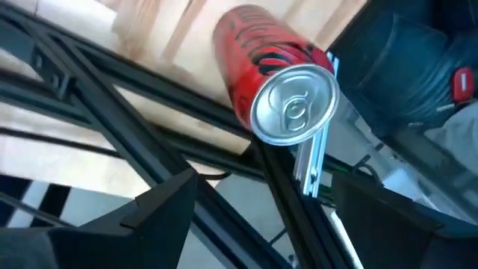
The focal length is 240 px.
To centre the black frame rail @ (135, 142) in a zoomed-in view, which direction should the image itself be dragged, left or right?
(A) left
(B) right
-> B
Scanning the image like a line of Arabic text, which would you come to first, the black frame rail @ (135, 142) or the red soda can @ (276, 83)?
(A) the black frame rail
(B) the red soda can
-> B
